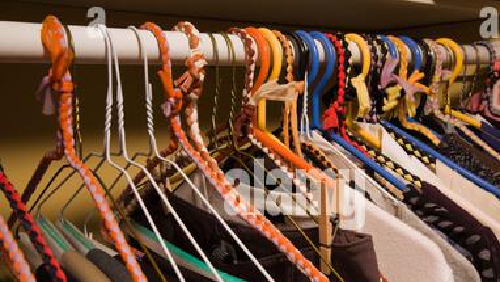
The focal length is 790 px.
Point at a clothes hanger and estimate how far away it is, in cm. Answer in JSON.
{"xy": [90, 181], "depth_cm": 66.2}
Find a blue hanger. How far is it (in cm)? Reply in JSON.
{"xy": [474, 179], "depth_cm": 87.6}
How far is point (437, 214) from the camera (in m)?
0.79
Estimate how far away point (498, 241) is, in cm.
76.3
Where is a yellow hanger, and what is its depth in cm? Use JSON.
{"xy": [361, 91], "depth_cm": 88.4}
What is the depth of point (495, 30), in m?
1.20
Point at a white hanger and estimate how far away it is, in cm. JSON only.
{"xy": [135, 190], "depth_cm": 68.6}
